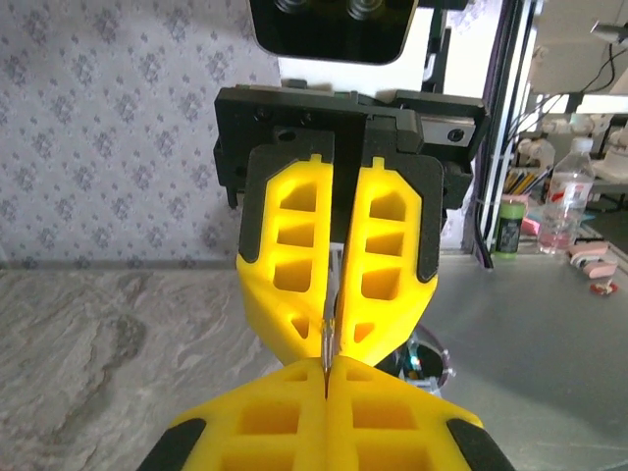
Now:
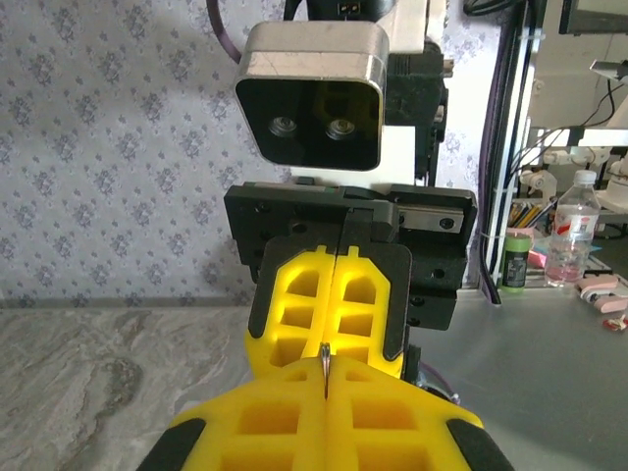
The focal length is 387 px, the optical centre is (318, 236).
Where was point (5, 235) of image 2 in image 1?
[6, 198]
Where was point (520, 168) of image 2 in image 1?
[517, 134]
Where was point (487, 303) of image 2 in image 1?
[480, 268]
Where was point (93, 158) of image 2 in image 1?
[92, 120]
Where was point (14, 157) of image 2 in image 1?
[11, 118]
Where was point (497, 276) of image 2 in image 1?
[491, 242]
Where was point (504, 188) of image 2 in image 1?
[501, 155]
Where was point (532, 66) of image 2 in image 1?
[534, 29]
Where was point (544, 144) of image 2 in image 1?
[542, 110]
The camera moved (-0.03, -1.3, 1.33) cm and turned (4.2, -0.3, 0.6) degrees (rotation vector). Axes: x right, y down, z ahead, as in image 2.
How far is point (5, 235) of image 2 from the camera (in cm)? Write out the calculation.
Match in image 1: (6, 198)
Lens distortion: small
Without the rotation = (6, 198) rotated by (-4.2, 0.3, -0.6) degrees = (10, 230)
Shift in x = 10 - 5 = 5 px, too small to triangulate
Depth by eye: about 75.7 cm
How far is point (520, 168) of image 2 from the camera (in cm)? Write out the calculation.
Match in image 1: (517, 134)
Lens distortion: small
Without the rotation = (517, 134) rotated by (-4.2, 0.3, -0.6) degrees = (515, 162)
Shift in y = 162 - 168 = -6 px, too small to triangulate
Depth by eye: about 64.8 cm
